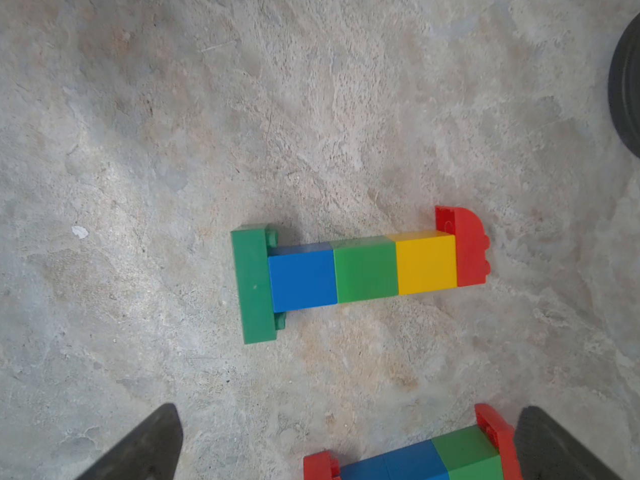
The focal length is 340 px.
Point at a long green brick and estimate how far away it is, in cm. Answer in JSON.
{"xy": [253, 239], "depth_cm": 19.4}
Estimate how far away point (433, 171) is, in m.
0.240
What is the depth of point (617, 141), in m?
0.257
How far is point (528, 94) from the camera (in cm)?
24.3
